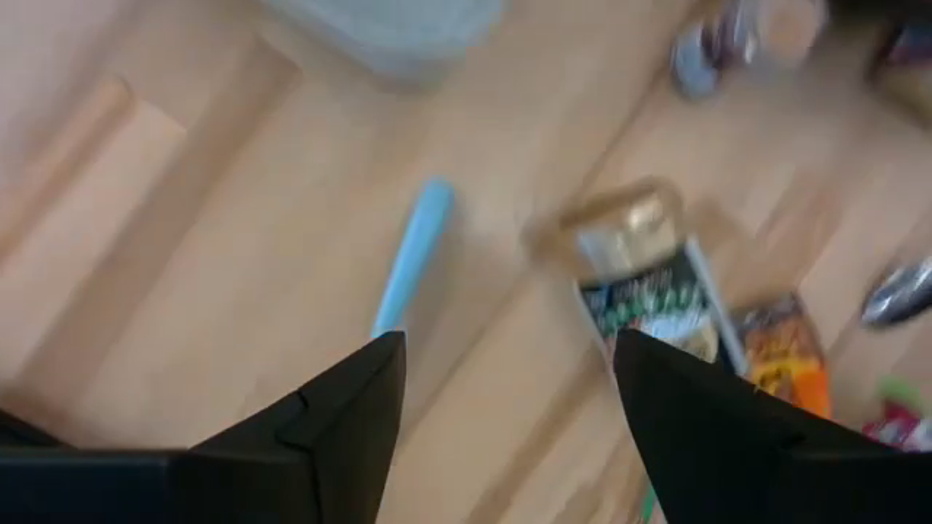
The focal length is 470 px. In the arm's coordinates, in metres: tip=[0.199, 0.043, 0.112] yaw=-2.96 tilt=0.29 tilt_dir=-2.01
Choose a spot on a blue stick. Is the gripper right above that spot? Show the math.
Blue stick: at (411, 253)
Where the gripper would land: (447, 275)
Error right in the image ≈ -0.018 m
Error up in the image ≈ 0.011 m
Image right, in the arm's axes = (cos(yaw), sin(yaw)) = (cos(-2.96), sin(-2.96)) = (-0.984, -0.181)
Image up, in the arm's axes = (-sin(yaw), cos(yaw)) = (0.181, -0.984)
Move = error right * image right + error up * image up = -0.018 * (-0.984, -0.181) + 0.011 * (0.181, -0.984) = (0.020, -0.008) m
Goal = tip + move = (0.199, 0.043) + (0.020, -0.008) = (0.219, 0.035) m
Distance to move = sqrt(0.020^2 + (-0.008)^2) = 0.022 m
Lined up (within 0.02 m)? 0.022 >= 0.02, so no
